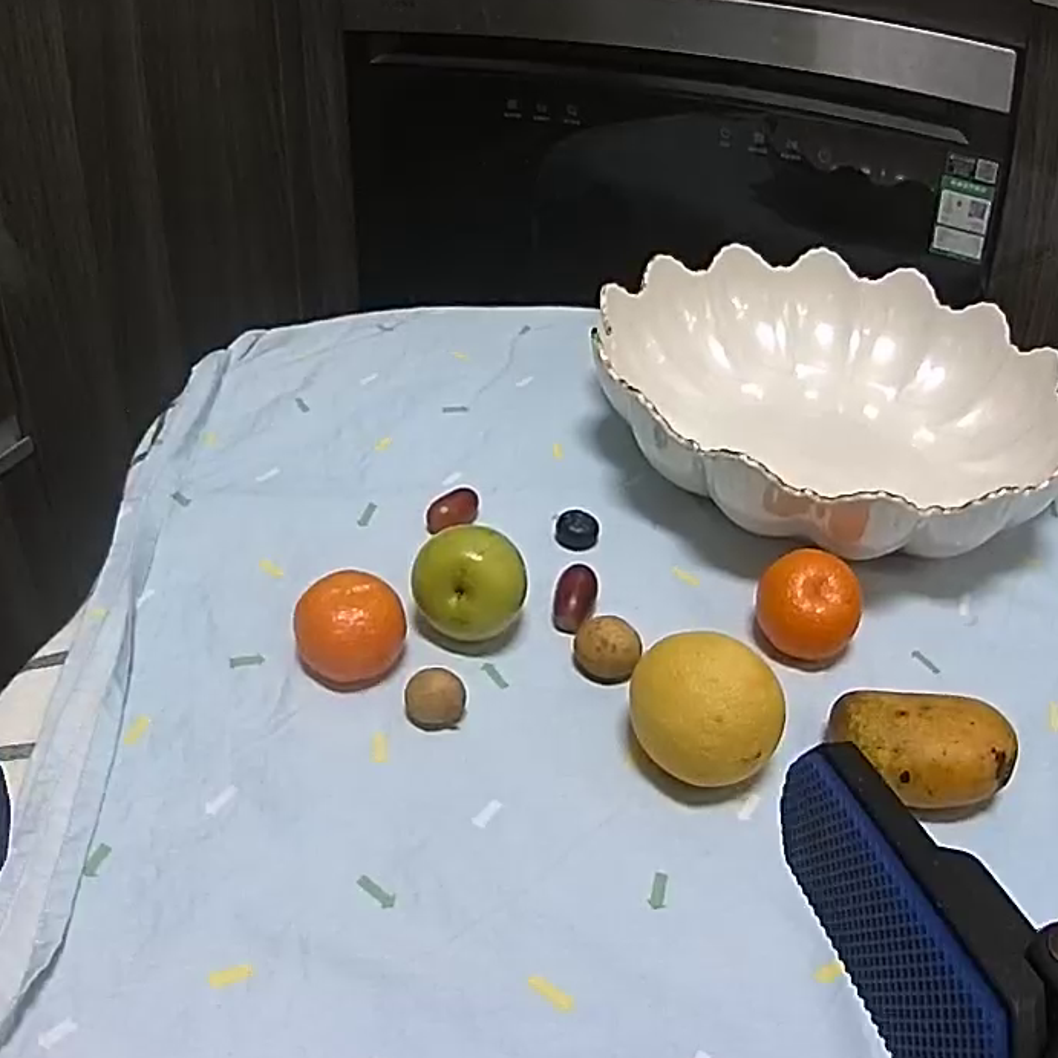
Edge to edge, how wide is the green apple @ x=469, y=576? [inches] Approximately 1.8 in.
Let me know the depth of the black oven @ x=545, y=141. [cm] Close to 76.5 cm.
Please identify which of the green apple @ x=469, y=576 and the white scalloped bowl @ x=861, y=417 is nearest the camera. It's the green apple.
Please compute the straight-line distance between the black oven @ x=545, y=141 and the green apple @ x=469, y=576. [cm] Best guess: 52.3 cm.
